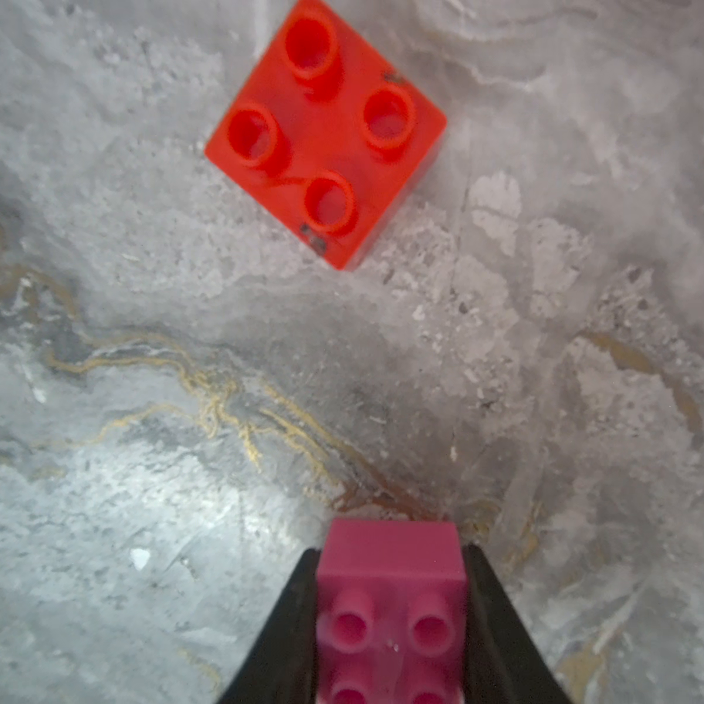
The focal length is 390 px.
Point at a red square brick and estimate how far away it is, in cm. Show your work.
Position in the image: (327, 130)
Edges: (253, 69), (399, 198)
Size in the image = √((399 - 253)² + (198 - 69)²) = 195 px
Physical size ≈ 3.3 cm
Depth = focal length × physical size / size in the image = 390 × 3.3 / 195 = 6.6 cm
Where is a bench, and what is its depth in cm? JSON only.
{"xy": [98, 488], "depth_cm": 10.3}
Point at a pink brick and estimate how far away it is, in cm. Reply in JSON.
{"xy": [388, 585], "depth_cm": 7.4}
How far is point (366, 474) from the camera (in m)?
0.10
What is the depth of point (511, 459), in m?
0.10
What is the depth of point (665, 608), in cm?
10.3
